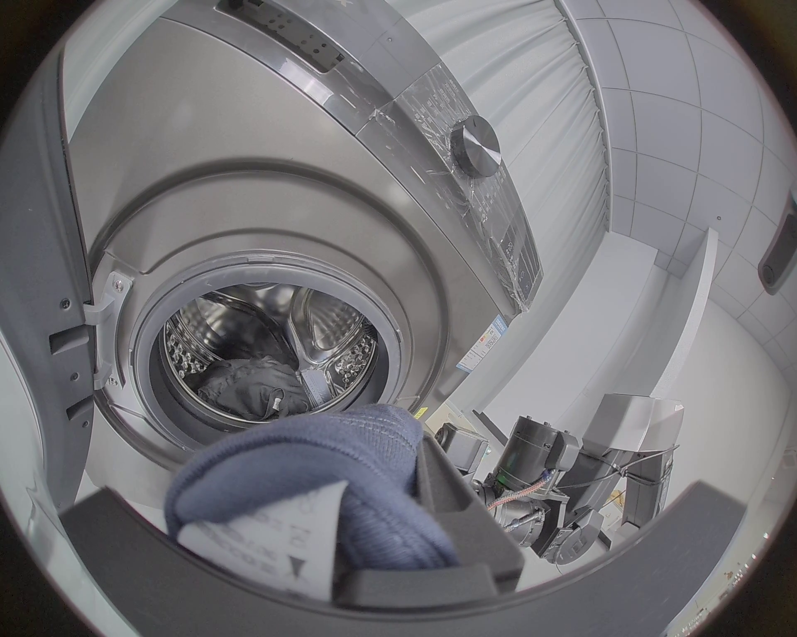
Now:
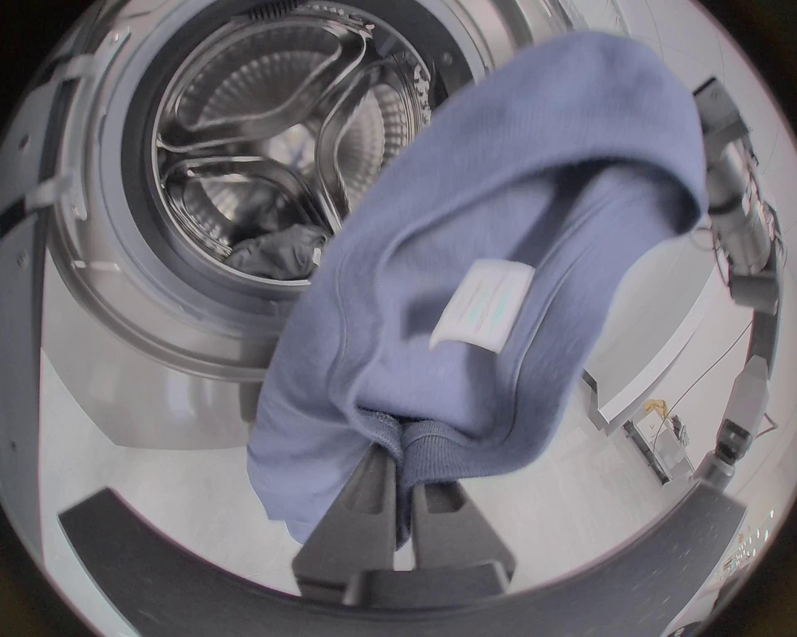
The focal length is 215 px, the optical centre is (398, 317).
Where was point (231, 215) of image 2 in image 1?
[217, 329]
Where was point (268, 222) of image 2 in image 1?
[247, 333]
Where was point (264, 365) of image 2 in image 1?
hidden
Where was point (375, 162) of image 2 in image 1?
[339, 307]
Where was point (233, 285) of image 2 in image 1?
[214, 421]
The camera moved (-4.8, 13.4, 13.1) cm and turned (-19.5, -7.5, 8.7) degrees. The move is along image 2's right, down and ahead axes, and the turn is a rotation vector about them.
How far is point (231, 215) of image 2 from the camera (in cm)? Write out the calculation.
In image 1: (217, 329)
Lens distortion: too large to triangulate
Estimated depth ≈ 33.7 cm
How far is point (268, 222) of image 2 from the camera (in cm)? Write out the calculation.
In image 1: (247, 333)
Lens distortion: too large to triangulate
Estimated depth ≈ 39.8 cm
